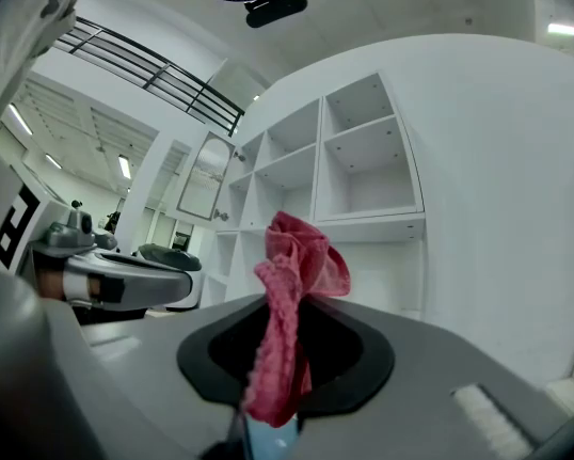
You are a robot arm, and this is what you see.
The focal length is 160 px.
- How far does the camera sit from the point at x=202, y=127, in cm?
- I'd estimate 185.9 cm.
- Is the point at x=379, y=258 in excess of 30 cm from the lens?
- yes
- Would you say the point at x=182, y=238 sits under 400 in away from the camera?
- yes
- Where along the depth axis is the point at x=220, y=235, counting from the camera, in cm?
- The camera is 88.8 cm from the point at x=220, y=235.
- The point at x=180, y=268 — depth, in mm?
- The point at x=180, y=268 sits about 1071 mm away.
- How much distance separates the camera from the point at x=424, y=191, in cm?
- Roughly 27.2 cm.
